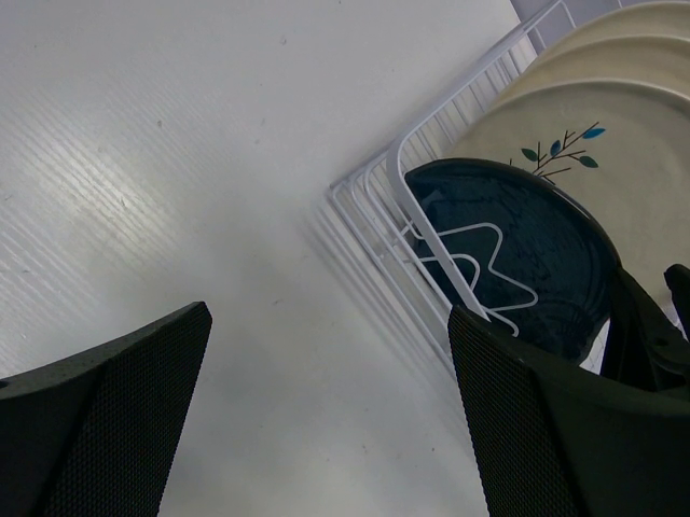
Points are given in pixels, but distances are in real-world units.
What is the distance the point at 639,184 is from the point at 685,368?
16.6cm

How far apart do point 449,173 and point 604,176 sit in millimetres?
106

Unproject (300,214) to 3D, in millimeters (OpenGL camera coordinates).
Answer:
(-32, 35, -316)

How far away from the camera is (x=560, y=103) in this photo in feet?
0.881

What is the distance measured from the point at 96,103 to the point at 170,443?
0.217 meters

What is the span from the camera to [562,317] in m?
0.301

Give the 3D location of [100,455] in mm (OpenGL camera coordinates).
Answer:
(-50, -40, -85)

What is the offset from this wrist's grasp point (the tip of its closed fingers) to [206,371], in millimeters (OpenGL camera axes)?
(-84, -54, -126)

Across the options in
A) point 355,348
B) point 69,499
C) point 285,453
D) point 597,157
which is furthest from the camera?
point 355,348

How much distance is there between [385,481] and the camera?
1.147ft

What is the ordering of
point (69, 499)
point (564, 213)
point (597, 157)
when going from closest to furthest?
1. point (69, 499)
2. point (564, 213)
3. point (597, 157)

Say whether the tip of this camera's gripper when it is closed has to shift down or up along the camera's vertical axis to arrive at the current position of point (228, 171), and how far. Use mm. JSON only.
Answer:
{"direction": "up", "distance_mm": 79}

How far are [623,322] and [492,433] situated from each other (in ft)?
0.515

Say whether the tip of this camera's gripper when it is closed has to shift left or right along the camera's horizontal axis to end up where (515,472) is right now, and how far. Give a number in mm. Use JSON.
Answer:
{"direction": "right", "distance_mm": 44}

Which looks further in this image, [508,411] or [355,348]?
[355,348]

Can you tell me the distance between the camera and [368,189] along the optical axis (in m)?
0.343

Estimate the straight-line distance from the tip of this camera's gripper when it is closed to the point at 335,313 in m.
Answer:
0.182

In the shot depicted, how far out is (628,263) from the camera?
1.032ft

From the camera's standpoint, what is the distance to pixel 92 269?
244 mm

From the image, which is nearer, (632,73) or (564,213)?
(564,213)

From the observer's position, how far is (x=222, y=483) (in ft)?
0.917

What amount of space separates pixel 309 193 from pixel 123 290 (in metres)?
0.145

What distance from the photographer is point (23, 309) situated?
226 millimetres

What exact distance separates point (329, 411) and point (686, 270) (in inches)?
9.71

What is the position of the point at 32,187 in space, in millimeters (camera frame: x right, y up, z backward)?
(-171, 40, -230)

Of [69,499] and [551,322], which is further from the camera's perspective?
[551,322]

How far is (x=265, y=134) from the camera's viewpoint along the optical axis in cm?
30.4
